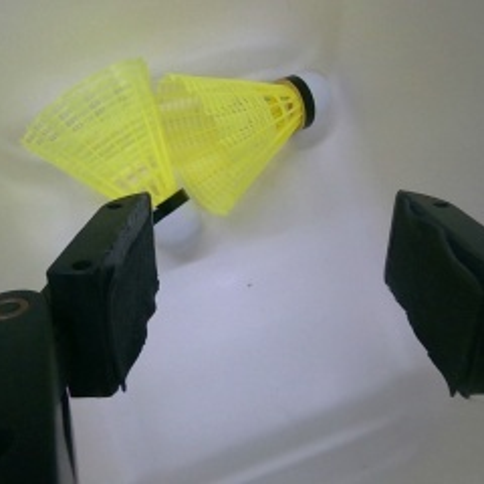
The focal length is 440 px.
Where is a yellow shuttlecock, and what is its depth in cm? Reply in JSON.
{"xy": [95, 134], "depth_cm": 17.4}
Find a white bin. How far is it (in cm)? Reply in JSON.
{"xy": [214, 412], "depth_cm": 21.2}
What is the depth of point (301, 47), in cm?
22.5
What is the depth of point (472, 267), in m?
0.078
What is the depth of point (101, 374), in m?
0.078
